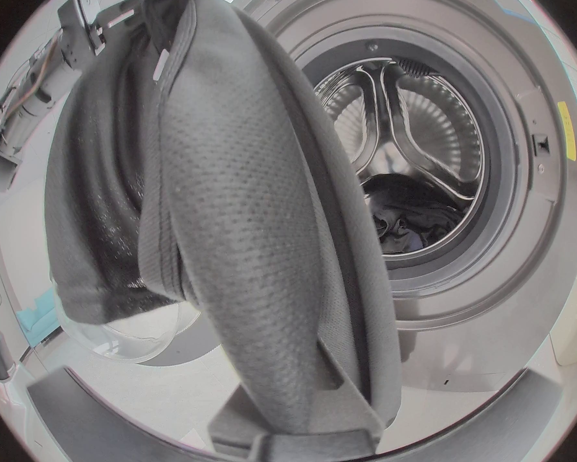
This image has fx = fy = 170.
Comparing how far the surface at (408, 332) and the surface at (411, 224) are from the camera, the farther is the surface at (411, 224).
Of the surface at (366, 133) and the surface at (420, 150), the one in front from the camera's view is the surface at (420, 150).
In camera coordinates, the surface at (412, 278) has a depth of 0.173 m.
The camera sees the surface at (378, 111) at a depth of 0.327 m.
